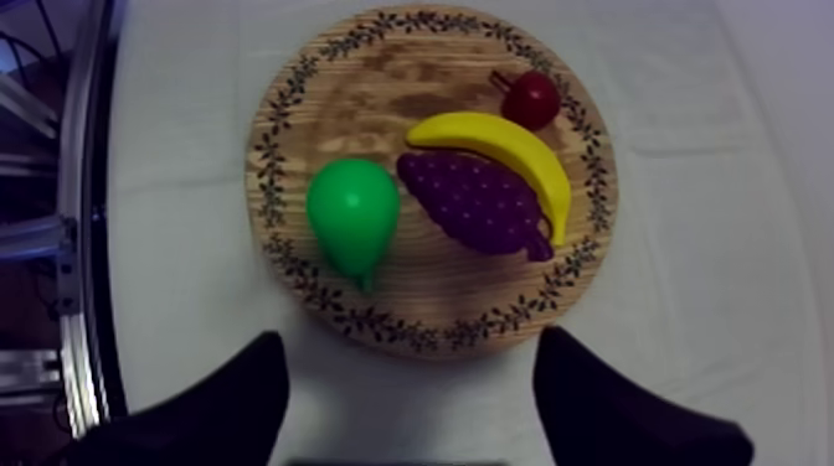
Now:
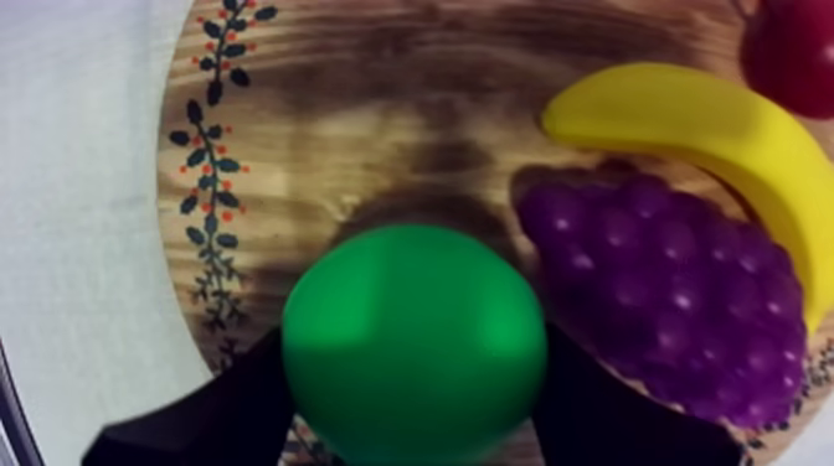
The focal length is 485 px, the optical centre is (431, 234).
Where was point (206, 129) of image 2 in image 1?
[271, 144]
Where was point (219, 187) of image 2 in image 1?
[275, 167]
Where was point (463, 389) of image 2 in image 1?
[376, 197]
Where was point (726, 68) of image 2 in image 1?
[494, 115]
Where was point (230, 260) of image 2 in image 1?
[279, 197]
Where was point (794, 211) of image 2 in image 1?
[520, 159]
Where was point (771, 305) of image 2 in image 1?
[502, 185]
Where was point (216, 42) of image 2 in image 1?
[275, 110]
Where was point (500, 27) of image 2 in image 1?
[390, 108]
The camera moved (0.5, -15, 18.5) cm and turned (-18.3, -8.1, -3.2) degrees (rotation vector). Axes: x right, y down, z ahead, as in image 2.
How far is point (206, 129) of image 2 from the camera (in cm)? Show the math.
In image 1: (271, 144)
Lens distortion: too large to triangulate
Estimated depth ≈ 14.0 cm
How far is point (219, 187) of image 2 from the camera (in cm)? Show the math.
In image 1: (275, 167)
Lens distortion: too large to triangulate
Estimated depth ≈ 14.3 cm
